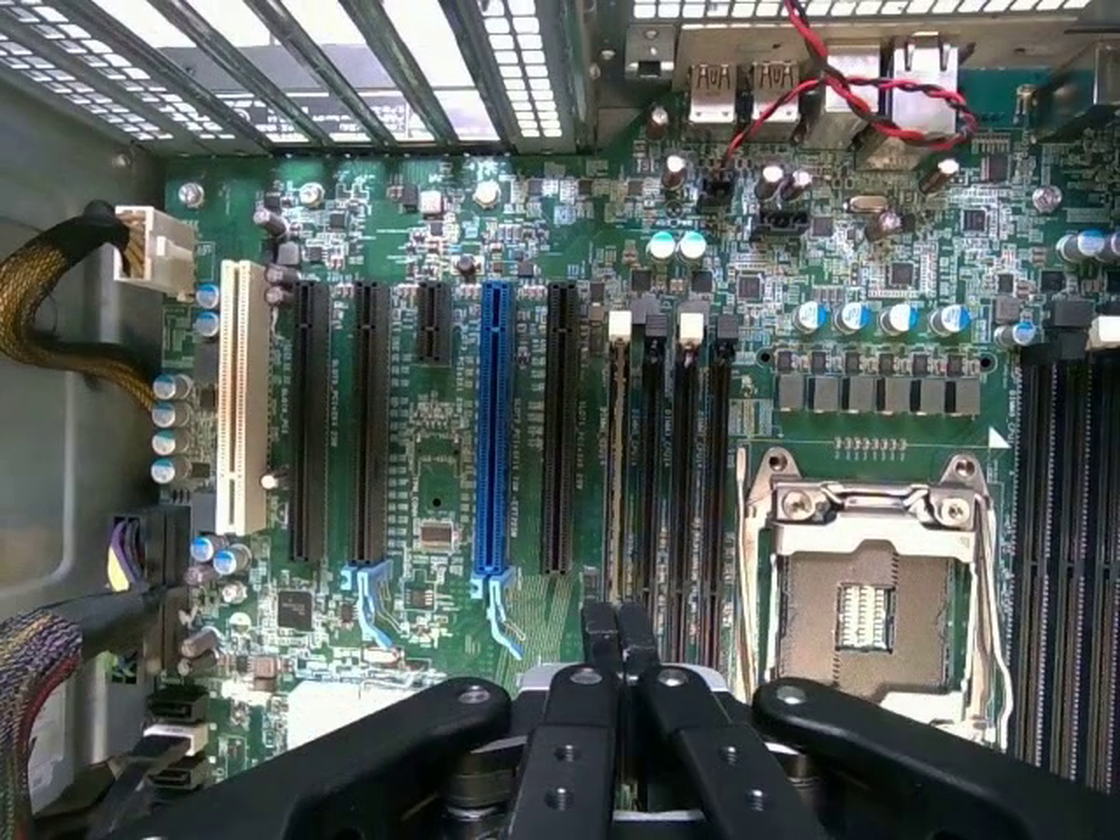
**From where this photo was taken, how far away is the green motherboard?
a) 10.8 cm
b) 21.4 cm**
b) 21.4 cm

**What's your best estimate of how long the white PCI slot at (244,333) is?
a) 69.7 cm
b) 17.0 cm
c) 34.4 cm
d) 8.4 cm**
d) 8.4 cm

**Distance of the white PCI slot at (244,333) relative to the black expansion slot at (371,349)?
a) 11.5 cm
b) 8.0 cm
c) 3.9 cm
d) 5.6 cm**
c) 3.9 cm

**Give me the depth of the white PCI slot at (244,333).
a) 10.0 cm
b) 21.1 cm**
b) 21.1 cm

